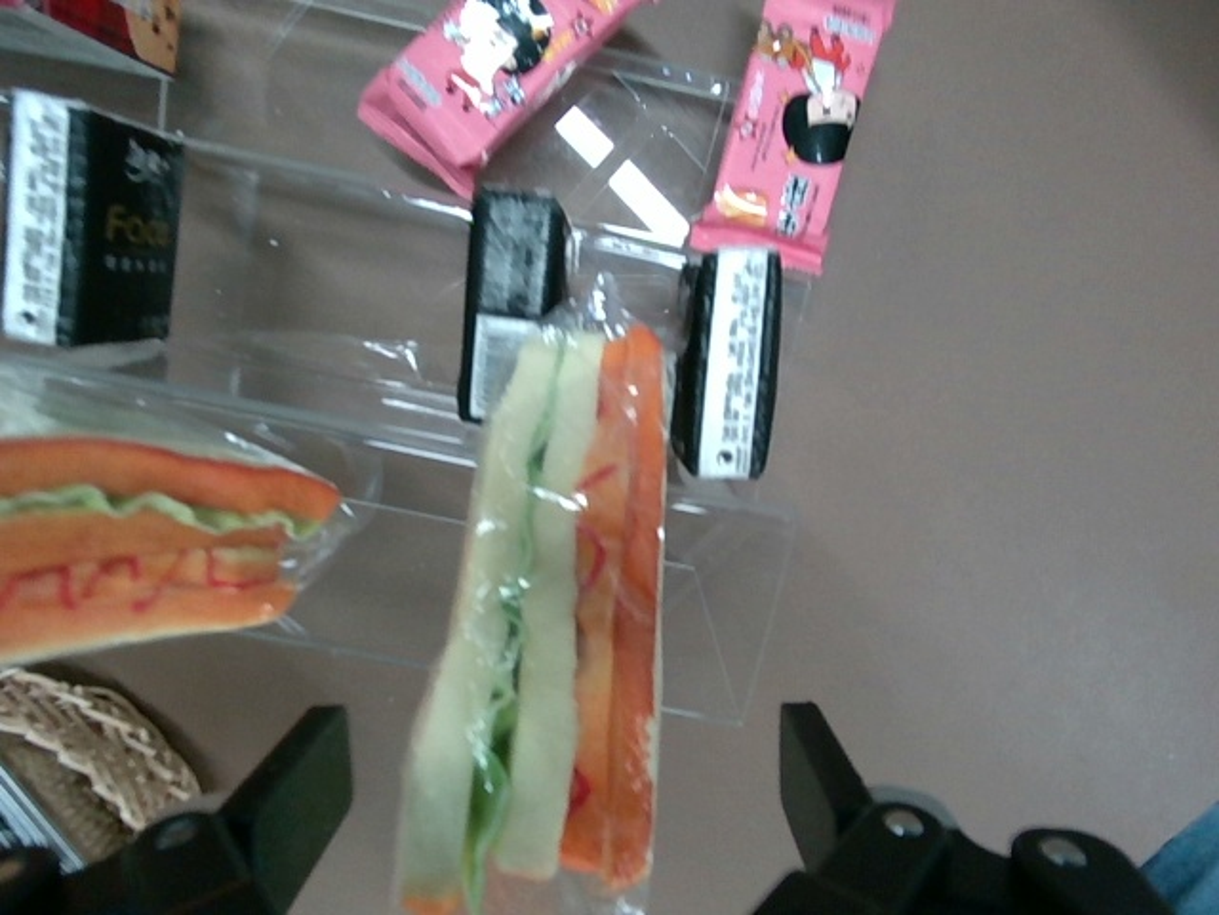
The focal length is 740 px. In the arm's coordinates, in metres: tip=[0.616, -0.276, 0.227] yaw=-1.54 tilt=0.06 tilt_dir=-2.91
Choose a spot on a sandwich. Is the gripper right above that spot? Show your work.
Sandwich: at (555, 631)
Spot straight below the gripper: (573, 700)
Gap right in the image ≈ -0.005 m
Gap up in the image ≈ 0.011 m
Image right, in the arm's axes = (cos(yaw), sin(yaw)) = (cos(-1.54), sin(-1.54)) = (0.031, -1.000)
Image up, in the arm's axes = (-sin(yaw), cos(yaw)) = (1.000, 0.031)
Move = gap right * image right + gap up * image up = -0.005 * (0.031, -1.000) + 0.011 * (1.000, 0.031) = (0.011, 0.005) m
Target = tip + move = (0.616, -0.276) + (0.011, 0.005) = (0.627, -0.271) m
Distance to move = sqrt(0.011^2 + 0.005^2) = 0.012 m
Lined up (within 0.02 m)? 0.012 < 0.02, so yes
